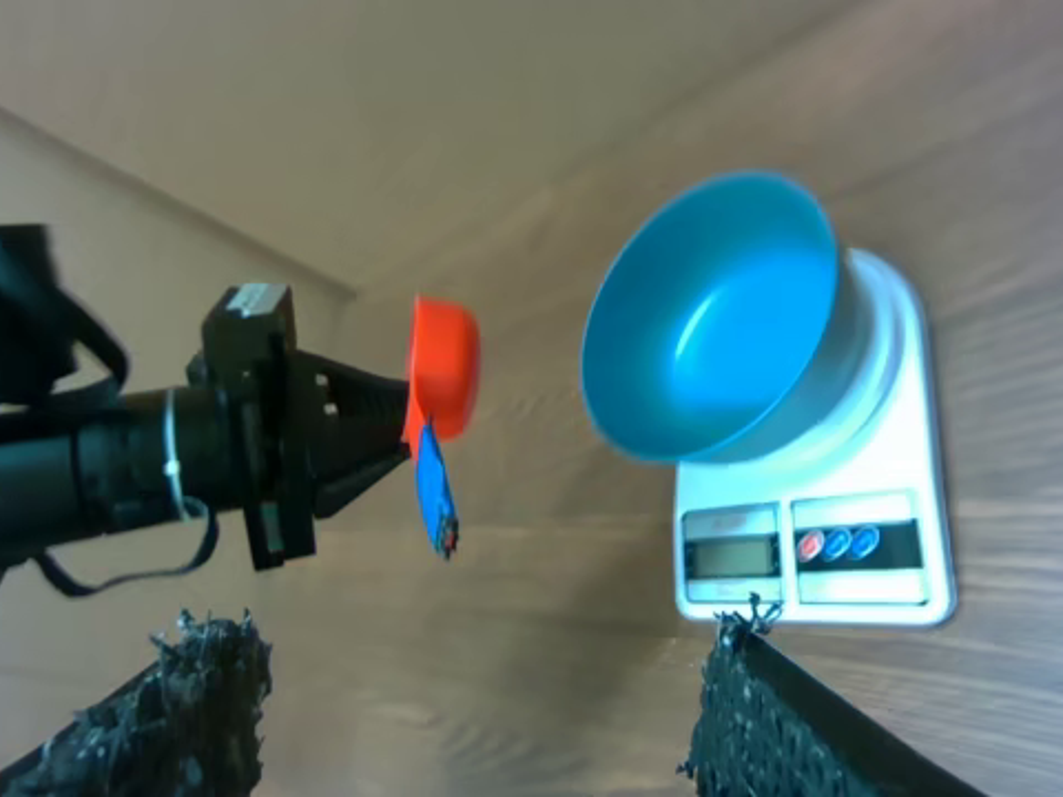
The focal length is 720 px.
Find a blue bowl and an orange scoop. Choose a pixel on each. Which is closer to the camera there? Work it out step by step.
Blue bowl: pixel (716, 308), depth ~ 45.2 cm
Orange scoop: pixel (446, 328), depth ~ 29.4 cm
Compare the depths: 29.4 < 45.2
Answer: orange scoop
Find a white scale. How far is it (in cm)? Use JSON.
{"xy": [811, 523], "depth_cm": 38.0}
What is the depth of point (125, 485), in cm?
26.7
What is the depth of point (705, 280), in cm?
45.3
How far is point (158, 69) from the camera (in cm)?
71.2
